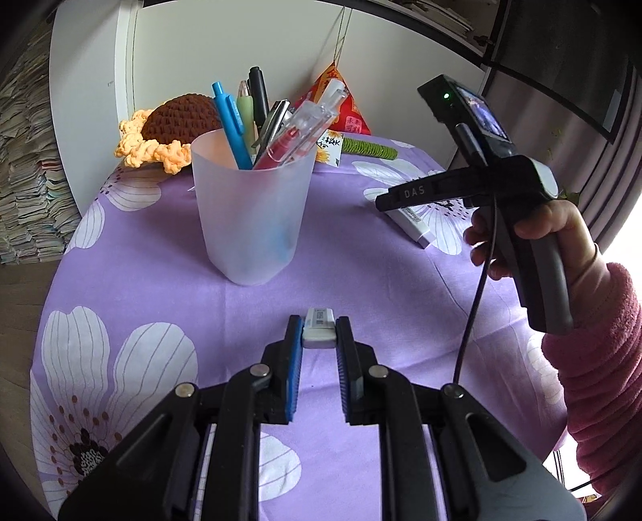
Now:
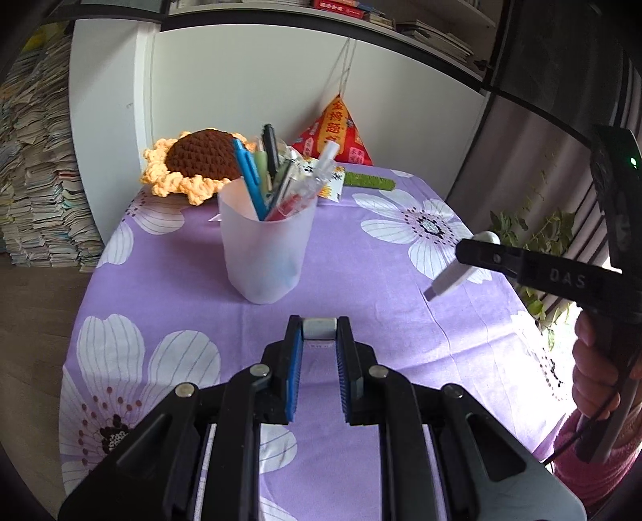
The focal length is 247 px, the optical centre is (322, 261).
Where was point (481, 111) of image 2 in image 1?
[481, 85]
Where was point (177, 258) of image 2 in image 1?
[150, 236]
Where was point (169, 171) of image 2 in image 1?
[145, 140]
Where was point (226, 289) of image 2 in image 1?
[205, 269]
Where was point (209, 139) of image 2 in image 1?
[190, 102]
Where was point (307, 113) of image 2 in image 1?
[300, 83]
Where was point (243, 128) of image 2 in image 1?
hidden
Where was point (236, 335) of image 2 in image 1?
[218, 326]
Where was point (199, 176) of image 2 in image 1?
[177, 142]
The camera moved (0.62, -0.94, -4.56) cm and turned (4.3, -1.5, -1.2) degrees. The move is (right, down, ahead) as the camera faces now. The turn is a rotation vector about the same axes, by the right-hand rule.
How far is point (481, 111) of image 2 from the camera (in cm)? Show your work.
Same point in image 1: (481, 85)
Lens distortion: too large to triangulate
Depth ≈ 63.6 cm
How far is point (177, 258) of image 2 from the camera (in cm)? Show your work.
Same point in image 1: (150, 236)
Lens distortion: too large to triangulate
Depth ≈ 23.5 cm
